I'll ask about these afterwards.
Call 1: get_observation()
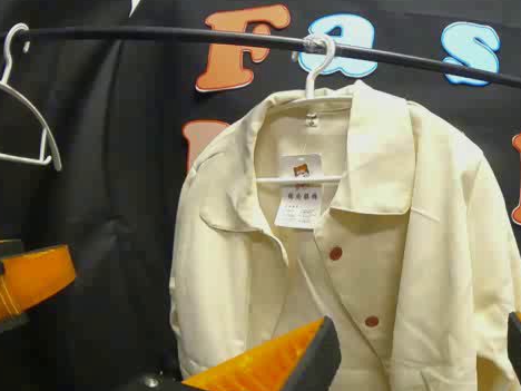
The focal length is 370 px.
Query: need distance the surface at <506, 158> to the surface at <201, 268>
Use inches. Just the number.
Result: 35.3
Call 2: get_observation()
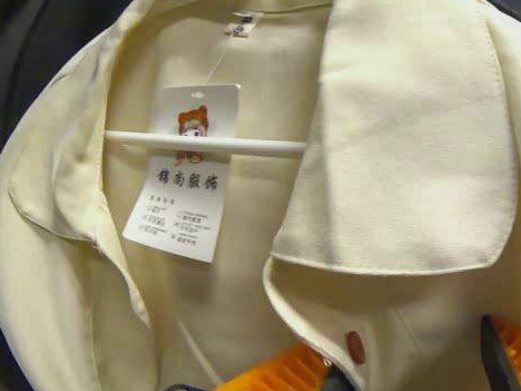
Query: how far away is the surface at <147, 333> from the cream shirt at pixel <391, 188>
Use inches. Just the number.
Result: 6.8
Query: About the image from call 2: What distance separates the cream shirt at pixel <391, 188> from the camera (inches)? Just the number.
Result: 4.2
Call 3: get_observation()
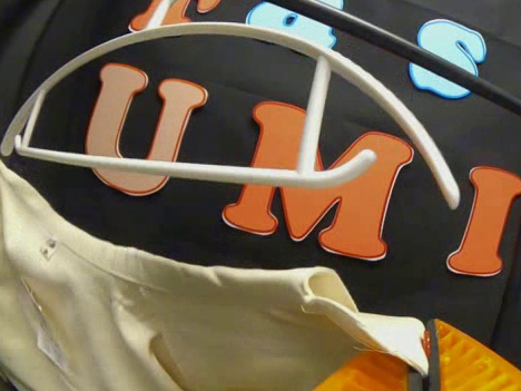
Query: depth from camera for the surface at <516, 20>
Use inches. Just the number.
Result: 27.5
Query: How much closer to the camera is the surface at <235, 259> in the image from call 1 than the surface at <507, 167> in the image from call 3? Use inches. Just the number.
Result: 11.9
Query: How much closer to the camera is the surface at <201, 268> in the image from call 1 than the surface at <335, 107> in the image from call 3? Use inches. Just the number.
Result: 14.6
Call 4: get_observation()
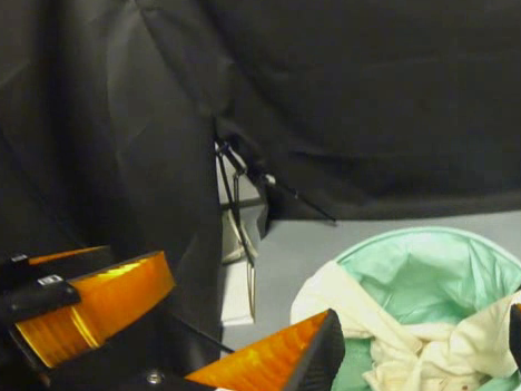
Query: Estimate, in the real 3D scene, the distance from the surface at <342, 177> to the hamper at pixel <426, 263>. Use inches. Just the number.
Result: 24.3
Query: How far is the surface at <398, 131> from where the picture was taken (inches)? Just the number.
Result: 39.2
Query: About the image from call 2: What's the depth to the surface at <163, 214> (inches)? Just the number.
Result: 7.7
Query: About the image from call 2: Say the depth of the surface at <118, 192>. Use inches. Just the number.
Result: 8.2
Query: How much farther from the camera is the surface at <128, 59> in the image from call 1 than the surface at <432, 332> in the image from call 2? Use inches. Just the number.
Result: 36.1
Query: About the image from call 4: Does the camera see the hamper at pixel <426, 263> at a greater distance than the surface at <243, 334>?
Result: no
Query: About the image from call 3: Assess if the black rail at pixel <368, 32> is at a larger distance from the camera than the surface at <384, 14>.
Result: no
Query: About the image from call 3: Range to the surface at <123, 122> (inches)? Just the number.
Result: 33.9
